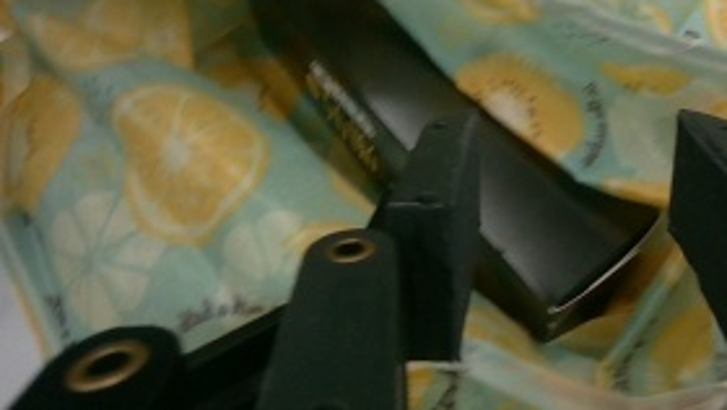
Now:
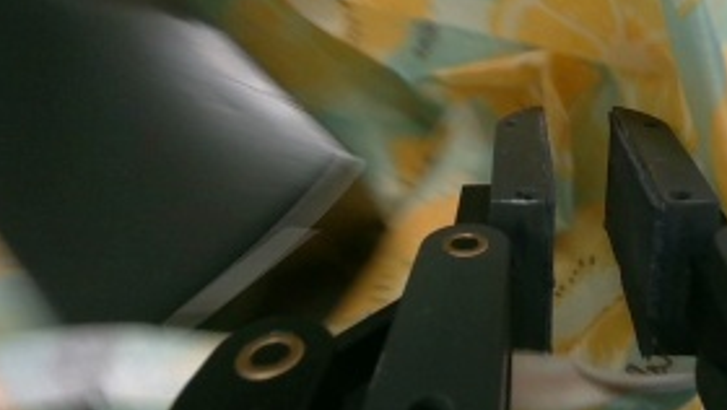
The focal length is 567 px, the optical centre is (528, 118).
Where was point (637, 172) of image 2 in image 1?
on the gripper
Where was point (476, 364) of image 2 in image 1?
on the gripper
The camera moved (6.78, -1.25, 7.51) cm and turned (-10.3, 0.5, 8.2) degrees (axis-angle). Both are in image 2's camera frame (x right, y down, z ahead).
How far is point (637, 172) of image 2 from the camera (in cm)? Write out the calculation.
Same point in image 1: it moves with the camera, so can't triangulate
Depth ≈ 8.3 cm
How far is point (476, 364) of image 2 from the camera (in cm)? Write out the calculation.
Same point in image 1: it moves with the camera, so can't triangulate
Depth ≈ 5.2 cm
